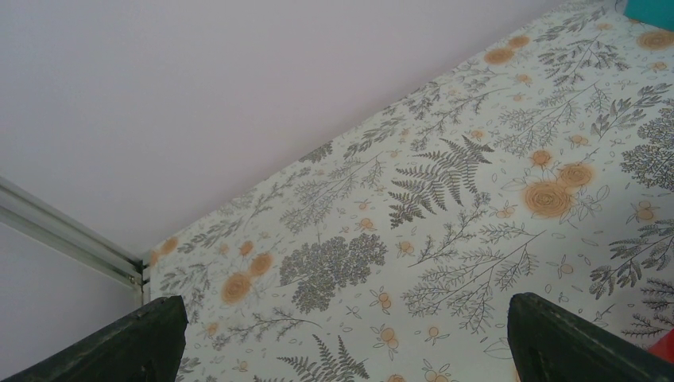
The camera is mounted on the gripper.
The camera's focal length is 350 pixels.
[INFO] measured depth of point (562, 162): 37.0 cm
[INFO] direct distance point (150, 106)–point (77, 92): 7.2 cm
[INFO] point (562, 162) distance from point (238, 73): 39.2 cm
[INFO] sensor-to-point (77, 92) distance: 37.6 cm
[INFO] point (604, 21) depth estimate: 47.9 cm
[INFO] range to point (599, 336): 6.5 cm
